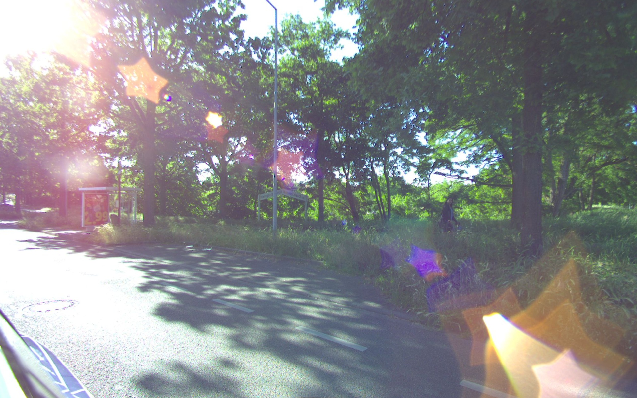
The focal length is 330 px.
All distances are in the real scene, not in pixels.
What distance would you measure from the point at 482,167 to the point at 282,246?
15.6m

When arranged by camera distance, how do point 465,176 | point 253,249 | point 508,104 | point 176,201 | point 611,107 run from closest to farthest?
1. point 508,104
2. point 611,107
3. point 253,249
4. point 465,176
5. point 176,201

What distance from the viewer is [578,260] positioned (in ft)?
16.9

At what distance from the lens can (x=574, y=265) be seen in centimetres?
506

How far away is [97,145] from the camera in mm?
24263

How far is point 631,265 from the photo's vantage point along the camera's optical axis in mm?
5145

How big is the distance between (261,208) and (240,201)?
1728 millimetres

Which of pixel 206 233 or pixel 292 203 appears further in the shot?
pixel 292 203

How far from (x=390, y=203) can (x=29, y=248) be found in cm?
1905

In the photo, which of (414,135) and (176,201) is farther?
(176,201)

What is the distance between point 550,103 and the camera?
4.76m

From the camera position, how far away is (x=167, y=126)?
18.9 m

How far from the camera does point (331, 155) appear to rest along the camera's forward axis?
15.0 metres

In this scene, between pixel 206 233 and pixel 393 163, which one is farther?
pixel 393 163

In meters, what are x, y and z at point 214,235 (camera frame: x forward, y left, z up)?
(13.14, 3.94, -1.45)

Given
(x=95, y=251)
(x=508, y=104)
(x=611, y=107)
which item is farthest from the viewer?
(x=95, y=251)

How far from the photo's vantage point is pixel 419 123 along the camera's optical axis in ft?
38.6

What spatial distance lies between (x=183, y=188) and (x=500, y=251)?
32.8 meters

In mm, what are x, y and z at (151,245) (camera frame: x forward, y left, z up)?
(12561, 6160, -1767)

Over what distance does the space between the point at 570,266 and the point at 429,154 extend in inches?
823

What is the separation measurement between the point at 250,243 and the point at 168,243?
3987 millimetres

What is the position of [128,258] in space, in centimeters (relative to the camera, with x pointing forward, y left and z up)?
(1013, 566, -180)

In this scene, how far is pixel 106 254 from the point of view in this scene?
1084cm
